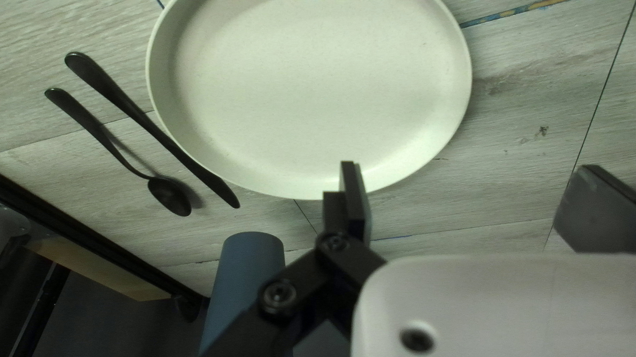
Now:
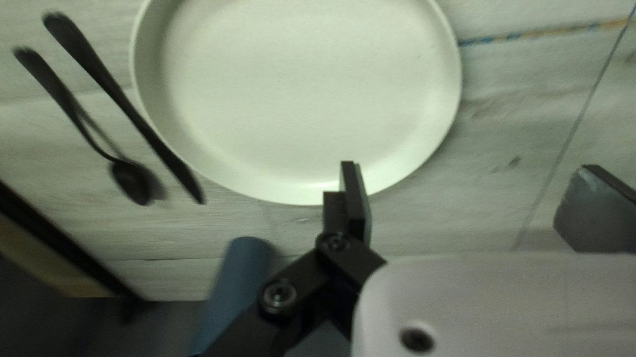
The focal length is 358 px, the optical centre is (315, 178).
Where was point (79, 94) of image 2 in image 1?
[109, 123]
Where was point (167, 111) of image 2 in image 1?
[190, 129]
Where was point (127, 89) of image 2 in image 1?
[150, 113]
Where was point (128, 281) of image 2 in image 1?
[181, 283]
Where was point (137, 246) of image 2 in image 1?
[184, 251]
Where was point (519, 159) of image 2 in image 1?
[546, 127]
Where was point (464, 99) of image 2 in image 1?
[477, 78]
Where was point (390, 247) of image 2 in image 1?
[427, 226]
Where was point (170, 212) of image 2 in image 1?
[210, 218]
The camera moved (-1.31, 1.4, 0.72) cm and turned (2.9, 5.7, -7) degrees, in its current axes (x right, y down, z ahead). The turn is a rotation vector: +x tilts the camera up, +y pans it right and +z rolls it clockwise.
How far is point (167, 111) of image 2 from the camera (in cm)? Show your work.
In image 1: (190, 129)
Lens distortion: small
Corrected for the turn = (190, 129) rotated by (-2.9, -5.7, 7) degrees = (156, 128)
Disparity in y = 128 - 111 = 17 px
Pixels from centre = 128 - 178 = -50 px
Depth = (focal length × move down - pixels from centre × move ahead) / disparity = (358 × 1.4 - (-50) × 0.72) / 17 = (501.2 - (-36)) / 17 = 537.2 / 17 = 31.6 cm
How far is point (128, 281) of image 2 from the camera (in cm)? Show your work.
In image 1: (181, 283)
Lens distortion: small
Corrected for the turn = (181, 283) rotated by (-2.9, -5.7, 7) degrees = (122, 288)
Disparity in y = 288 - 281 = 7 px, too small to triangulate
Depth by eye ≈ 63.9 cm
